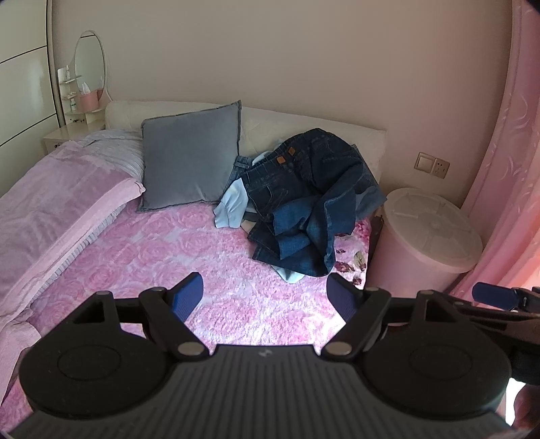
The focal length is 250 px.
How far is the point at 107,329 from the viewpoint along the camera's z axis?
0.206ft

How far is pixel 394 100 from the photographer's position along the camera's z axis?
0.860 meters

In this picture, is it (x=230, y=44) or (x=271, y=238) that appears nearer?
(x=271, y=238)

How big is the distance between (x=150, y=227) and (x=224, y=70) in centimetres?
73.9

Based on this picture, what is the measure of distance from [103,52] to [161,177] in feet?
3.294

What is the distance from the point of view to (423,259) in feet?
2.375

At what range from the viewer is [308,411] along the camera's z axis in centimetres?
4.1

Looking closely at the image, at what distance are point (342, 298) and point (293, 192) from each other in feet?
2.280

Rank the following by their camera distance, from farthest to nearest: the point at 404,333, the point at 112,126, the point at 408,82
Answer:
the point at 112,126 > the point at 408,82 > the point at 404,333

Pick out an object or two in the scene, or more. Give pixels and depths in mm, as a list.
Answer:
- bed (162, 257): 721 mm
- jeans (311, 199): 714 mm

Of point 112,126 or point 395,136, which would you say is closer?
point 395,136

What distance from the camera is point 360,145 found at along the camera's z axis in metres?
0.879

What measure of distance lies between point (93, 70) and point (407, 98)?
5.601 feet

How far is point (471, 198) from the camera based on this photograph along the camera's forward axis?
86.6 centimetres

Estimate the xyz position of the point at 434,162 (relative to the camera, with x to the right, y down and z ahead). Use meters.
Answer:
(0.776, -0.265, 0.949)

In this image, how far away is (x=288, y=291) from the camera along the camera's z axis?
2.131ft

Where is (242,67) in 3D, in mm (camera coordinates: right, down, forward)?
(-90, -660, 950)

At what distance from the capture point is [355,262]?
0.715 meters
